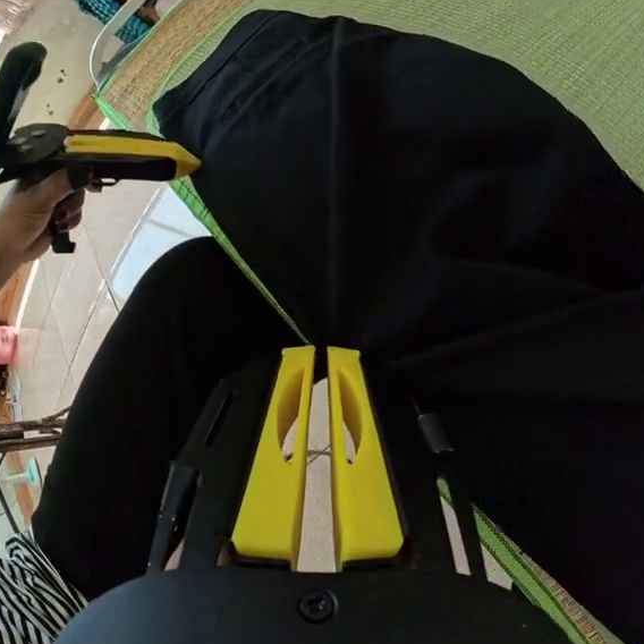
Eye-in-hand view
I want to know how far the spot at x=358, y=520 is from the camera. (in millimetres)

Estimated at 59 mm.

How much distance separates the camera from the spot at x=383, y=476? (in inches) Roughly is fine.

I'd say 3 in.

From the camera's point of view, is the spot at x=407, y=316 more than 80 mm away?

Yes

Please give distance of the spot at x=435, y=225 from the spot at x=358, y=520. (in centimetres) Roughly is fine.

~17 cm

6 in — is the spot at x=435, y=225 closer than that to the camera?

No

